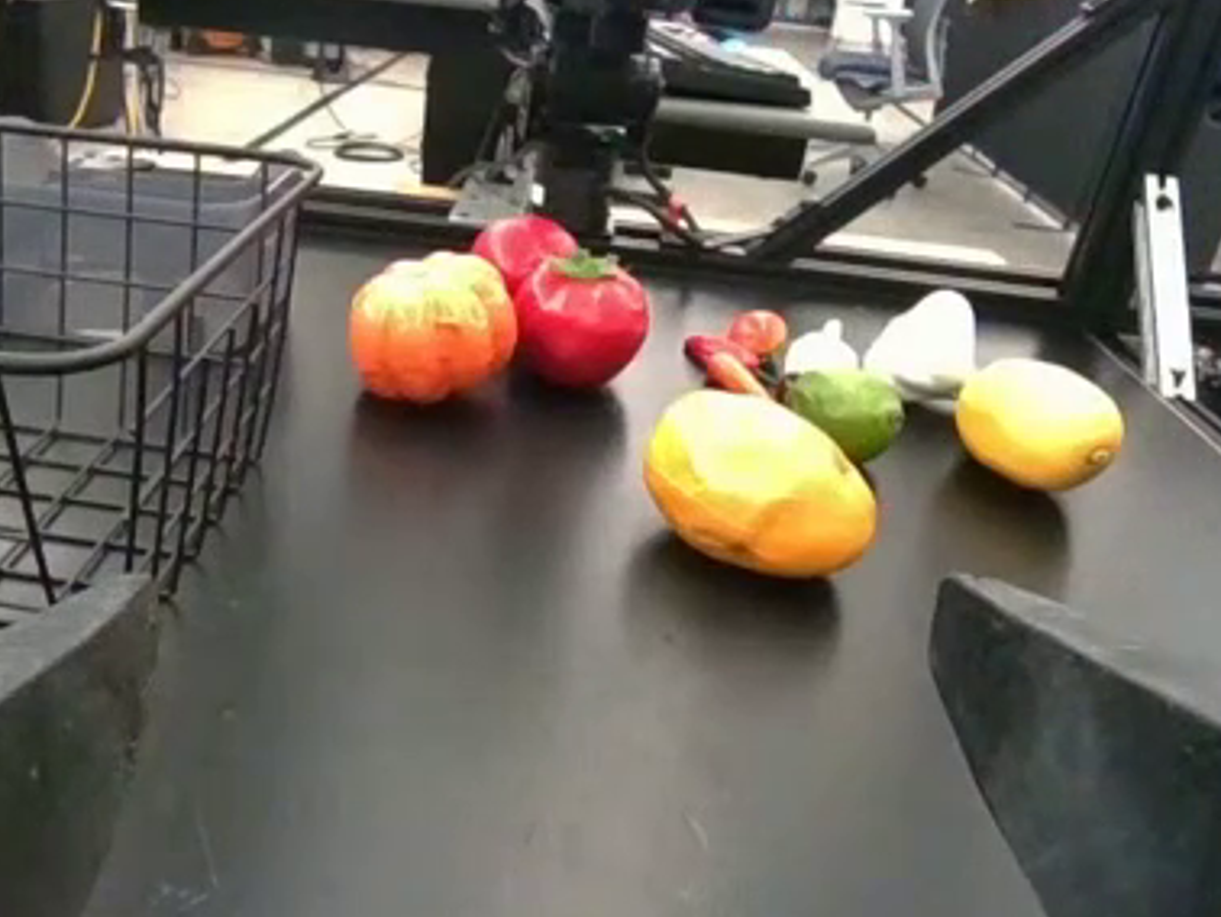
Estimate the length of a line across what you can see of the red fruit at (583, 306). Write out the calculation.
Physical size ≈ 6.7 cm
Endpoints: (583, 253), (583, 385)
Size in the image = 385 − 253 = 132 px
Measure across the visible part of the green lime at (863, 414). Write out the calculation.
Physical size ≈ 4.8 cm
Endpoints: (812, 372), (894, 441)
Size in the image = √((894 − 812)² + (441 − 372)²) = 107 px
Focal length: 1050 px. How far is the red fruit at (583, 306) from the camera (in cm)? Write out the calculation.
Depth = focal length × physical size ÷ size in the image = 1050 × 6.7 ÷ 132 = 53.3 cm
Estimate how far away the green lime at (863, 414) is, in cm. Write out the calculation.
Depth = focal length × physical size ÷ size in the image = 1050 × 4.8 ÷ 107 = 47.1 cm
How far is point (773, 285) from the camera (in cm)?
71.8
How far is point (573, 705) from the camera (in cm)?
32.7
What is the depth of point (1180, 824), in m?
0.075
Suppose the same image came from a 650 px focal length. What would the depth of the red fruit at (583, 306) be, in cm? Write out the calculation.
Depth = focal length × physical size ÷ size in the image = 650 × 6.7 ÷ 132 = 33.0 cm
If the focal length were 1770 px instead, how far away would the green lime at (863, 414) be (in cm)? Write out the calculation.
Depth = focal length × physical size ÷ size in the image = 1770 × 4.8 ÷ 107 = 79.4 cm
